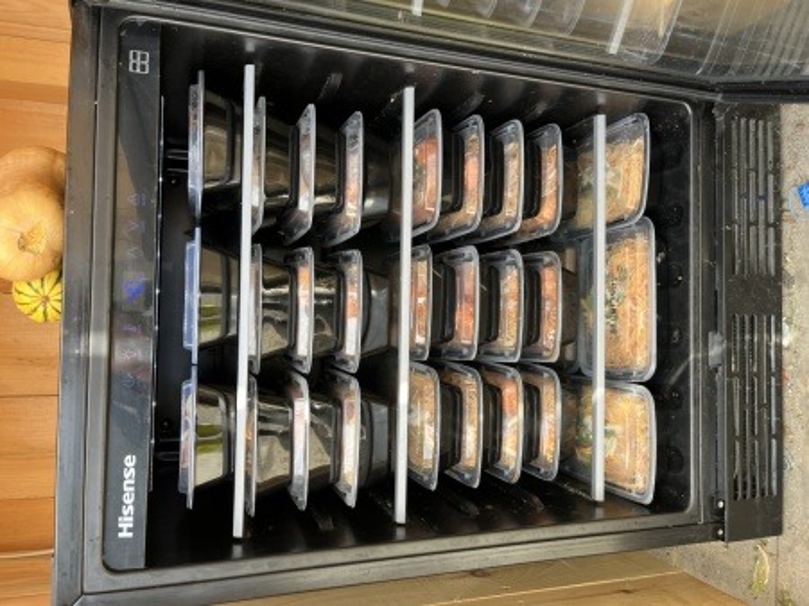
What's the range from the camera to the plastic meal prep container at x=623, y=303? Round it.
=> 124 centimeters
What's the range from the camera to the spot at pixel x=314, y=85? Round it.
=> 114 centimeters
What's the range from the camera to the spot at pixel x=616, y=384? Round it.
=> 124 centimeters
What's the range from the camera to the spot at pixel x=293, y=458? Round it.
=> 112 centimeters
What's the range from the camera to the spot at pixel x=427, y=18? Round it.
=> 107 centimeters
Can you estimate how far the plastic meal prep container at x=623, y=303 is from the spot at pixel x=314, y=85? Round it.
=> 38 centimeters
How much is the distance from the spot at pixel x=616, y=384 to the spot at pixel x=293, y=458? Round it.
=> 35 centimeters
